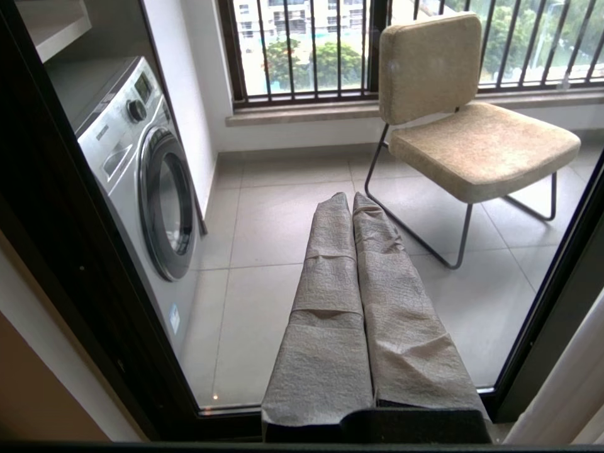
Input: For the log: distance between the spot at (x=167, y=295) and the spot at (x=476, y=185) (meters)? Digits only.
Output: 1.10
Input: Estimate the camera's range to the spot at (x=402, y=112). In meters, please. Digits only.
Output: 1.78
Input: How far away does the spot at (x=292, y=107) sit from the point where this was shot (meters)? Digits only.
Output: 2.33
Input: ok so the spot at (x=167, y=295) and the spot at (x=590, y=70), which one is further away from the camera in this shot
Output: spot at (x=590, y=70)
